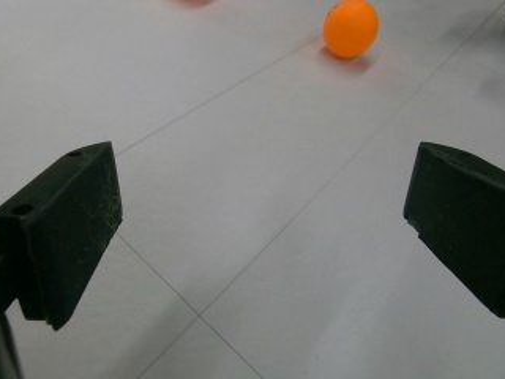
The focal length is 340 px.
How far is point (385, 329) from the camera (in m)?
0.140
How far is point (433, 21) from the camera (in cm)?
33.4
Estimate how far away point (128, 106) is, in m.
0.205
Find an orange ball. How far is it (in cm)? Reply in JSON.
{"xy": [351, 19], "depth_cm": 23.9}
